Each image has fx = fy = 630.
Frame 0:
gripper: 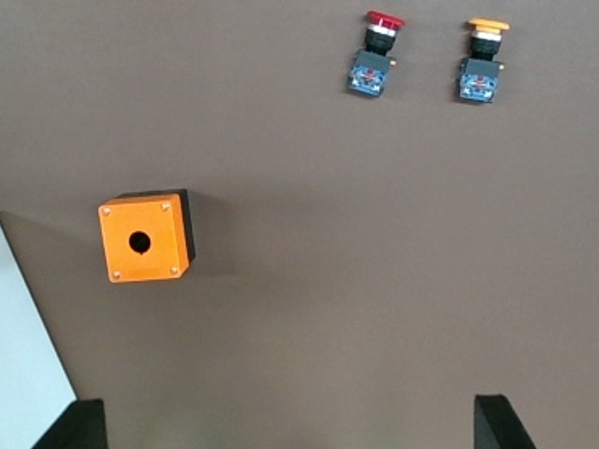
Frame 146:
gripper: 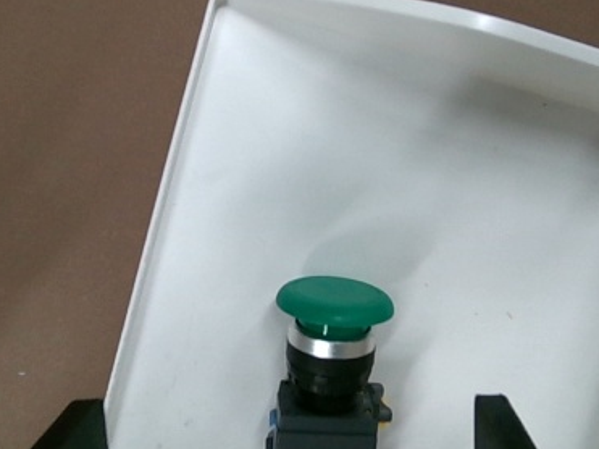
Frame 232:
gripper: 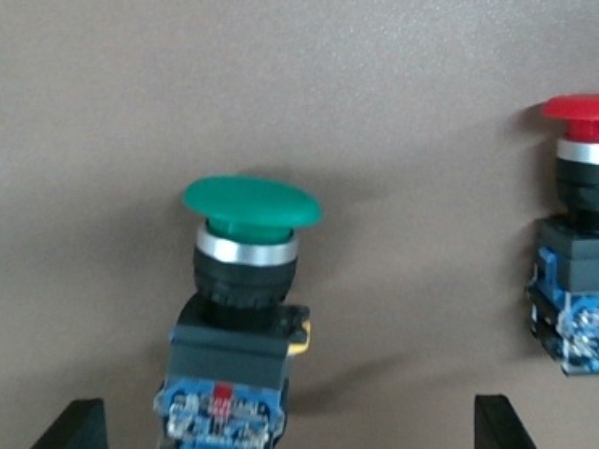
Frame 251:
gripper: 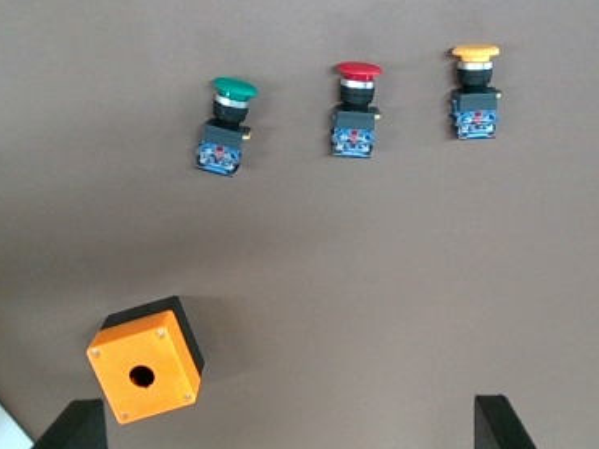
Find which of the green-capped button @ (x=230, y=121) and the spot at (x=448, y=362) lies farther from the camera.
spot at (x=448, y=362)
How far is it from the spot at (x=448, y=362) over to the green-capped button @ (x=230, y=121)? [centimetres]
32
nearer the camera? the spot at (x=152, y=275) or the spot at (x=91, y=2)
spot at (x=91, y=2)
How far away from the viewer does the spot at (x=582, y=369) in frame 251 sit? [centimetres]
63
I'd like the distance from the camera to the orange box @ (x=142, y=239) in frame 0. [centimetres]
62
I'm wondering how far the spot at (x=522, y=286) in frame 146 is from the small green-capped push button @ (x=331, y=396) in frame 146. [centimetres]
8
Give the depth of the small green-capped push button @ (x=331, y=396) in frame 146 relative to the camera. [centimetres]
21
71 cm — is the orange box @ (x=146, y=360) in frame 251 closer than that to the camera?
Yes
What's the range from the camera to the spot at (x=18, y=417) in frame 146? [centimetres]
32
